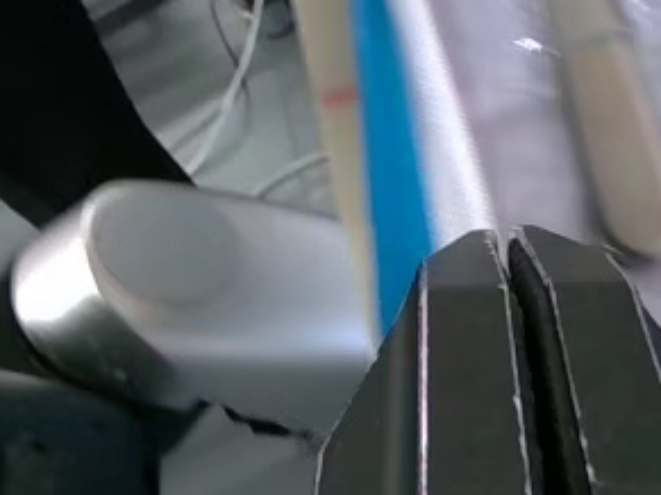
Query: How far away from the viewer does point [657, 105] sit?
Result: 0.119 metres
Query: How far away from the viewer does point [434, 194] sit?
Result: 0.127 metres
Query: How far away from the viewer does point [12, 441] sit?
Result: 0.248 metres
Query: How far away from the viewer does point [519, 175] sit?
Result: 0.123 metres
Query: How far away from the viewer does point [653, 173] sit?
Result: 0.114 metres
Query: How far away from the viewer does point [82, 294] sit?
Result: 0.326 metres
Query: Straight-line distance, point [657, 105] to point [82, 294]?
Result: 0.248 metres
Query: the camera and point [23, 259] less than 0.2 metres apart? Yes or no?
Result: No
